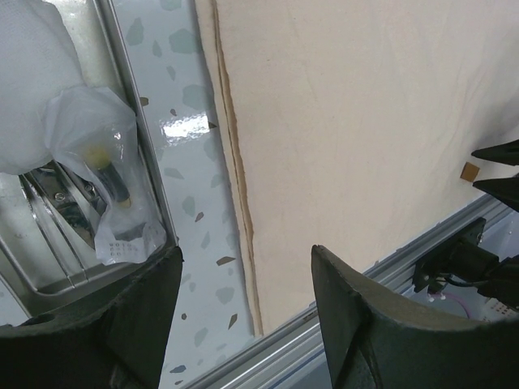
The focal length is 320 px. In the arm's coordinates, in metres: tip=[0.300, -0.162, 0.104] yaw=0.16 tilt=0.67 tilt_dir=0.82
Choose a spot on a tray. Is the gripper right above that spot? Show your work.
Tray: pixel (143, 155)
Where the gripper would land: (179, 181)
Offset right in the image ≈ -0.022 m
Offset up in the image ≈ 0.023 m
Image right, in the arm's axes = (cos(yaw), sin(yaw)) = (cos(0.16), sin(0.16)) = (0.987, 0.159)
Image up, in the arm's axes = (-sin(yaw), cos(yaw)) = (-0.159, 0.987)
Move = offset right × image right + offset up × image up = -0.022 × (0.987, 0.159) + 0.023 × (-0.159, 0.987) = (-0.025, 0.019) m
New position = tip + move = (0.300, -0.162) + (-0.025, 0.019) = (0.275, -0.143) m
Length of the move = √((-0.025)² + 0.019²) = 0.031 m
Lined up (within 0.02 m)? 0.031 ≥ 0.02, so no
